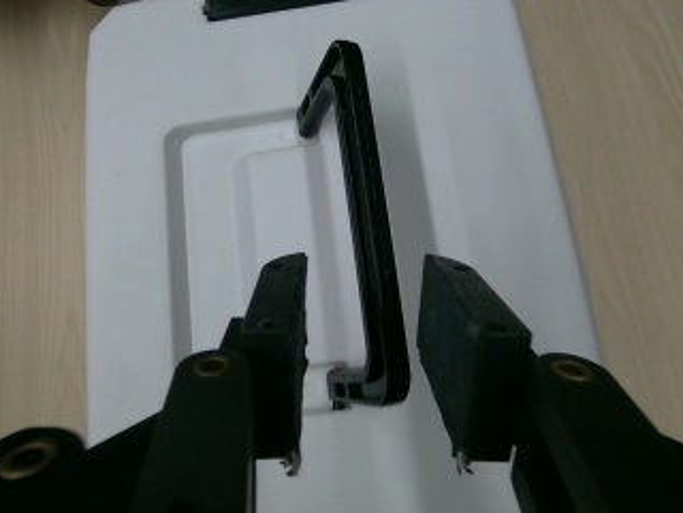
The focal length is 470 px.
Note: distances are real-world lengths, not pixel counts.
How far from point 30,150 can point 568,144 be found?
1.274 feet

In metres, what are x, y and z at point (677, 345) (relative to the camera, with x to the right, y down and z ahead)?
(0.207, 0.055, 0.295)

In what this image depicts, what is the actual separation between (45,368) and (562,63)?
16.39 inches

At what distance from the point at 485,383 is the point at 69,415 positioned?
1.019ft

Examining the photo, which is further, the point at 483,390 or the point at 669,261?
the point at 669,261

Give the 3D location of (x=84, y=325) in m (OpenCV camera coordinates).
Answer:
(-0.175, 0.047, 0.306)

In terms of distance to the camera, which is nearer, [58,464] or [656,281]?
[58,464]

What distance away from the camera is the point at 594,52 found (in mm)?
337

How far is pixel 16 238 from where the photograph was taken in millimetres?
321

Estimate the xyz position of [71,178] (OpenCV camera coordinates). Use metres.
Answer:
(-0.198, -0.057, 0.329)

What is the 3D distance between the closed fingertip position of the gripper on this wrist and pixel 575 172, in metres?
0.27

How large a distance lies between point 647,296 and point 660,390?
0.06 m

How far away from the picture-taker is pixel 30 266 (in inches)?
12.46

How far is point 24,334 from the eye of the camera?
0.31m

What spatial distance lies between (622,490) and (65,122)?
0.40m

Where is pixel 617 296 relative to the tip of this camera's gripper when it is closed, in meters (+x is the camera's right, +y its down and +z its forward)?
(0.172, 0.019, 0.189)

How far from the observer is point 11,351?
0.30m

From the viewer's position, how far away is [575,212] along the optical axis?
314mm

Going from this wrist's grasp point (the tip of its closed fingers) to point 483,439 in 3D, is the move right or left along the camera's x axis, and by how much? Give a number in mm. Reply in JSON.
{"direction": "right", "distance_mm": 20}

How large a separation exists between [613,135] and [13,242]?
0.43 metres

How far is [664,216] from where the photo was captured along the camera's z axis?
312mm

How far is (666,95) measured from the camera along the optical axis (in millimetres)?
328

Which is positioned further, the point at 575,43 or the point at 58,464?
the point at 575,43

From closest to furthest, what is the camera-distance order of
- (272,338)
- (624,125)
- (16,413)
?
(272,338), (16,413), (624,125)

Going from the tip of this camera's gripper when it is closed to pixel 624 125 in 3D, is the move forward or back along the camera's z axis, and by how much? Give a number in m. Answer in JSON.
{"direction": "forward", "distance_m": 0.212}

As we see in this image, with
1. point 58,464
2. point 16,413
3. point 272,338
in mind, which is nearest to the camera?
point 58,464

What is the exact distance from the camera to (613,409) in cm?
6.3
